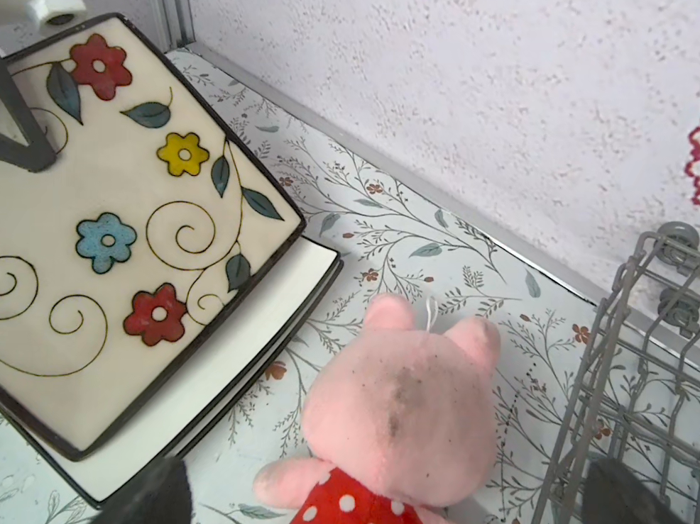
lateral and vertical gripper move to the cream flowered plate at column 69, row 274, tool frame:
Left: 8 inches / down: 3 inches.
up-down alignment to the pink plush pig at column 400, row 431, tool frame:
Down: 5 inches.
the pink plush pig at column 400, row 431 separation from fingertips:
7 inches.
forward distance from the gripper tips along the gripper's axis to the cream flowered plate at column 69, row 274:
8 inches.
